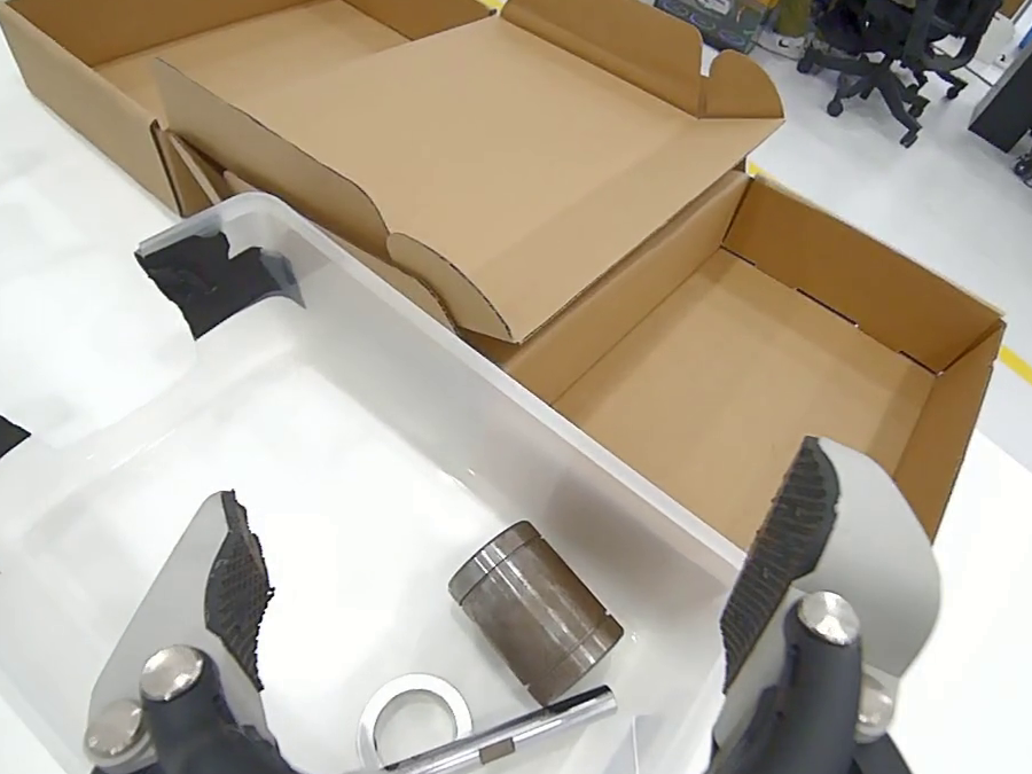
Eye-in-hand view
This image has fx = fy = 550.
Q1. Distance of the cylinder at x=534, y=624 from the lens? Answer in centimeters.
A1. 24.1 cm

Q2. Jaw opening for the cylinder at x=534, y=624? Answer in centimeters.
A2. 5.0 cm

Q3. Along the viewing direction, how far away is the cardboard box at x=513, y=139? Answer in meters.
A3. 0.364 m

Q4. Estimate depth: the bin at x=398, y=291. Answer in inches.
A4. 9.9 in

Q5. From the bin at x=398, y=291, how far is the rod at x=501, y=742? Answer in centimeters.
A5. 21.2 cm

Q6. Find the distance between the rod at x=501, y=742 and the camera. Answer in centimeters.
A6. 24.6 cm

